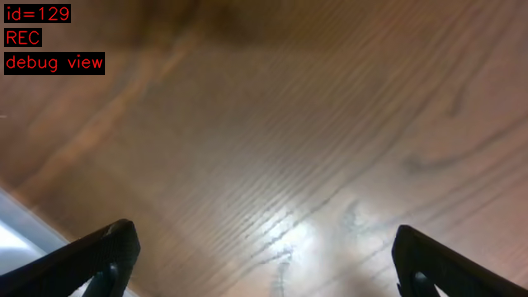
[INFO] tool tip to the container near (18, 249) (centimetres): 25.0
